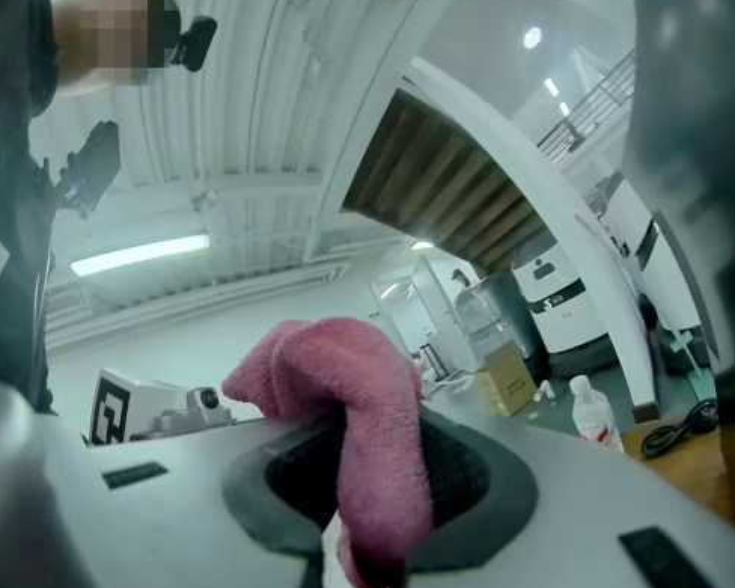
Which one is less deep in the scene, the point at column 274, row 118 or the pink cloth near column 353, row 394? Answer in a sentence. Pretty sure it's the pink cloth near column 353, row 394.
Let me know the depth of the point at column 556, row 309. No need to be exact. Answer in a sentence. It's about 4 ft away.
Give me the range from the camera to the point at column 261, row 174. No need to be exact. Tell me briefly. About 6 ft.
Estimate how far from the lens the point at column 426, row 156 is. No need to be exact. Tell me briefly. About 6 ft from the camera.
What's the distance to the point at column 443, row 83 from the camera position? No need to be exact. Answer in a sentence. I'd say 3 ft.
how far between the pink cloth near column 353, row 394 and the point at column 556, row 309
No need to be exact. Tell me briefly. Around 6 ft, point to point.
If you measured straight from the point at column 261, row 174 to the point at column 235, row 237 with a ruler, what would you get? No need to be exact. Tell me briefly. Just about 3 ft.
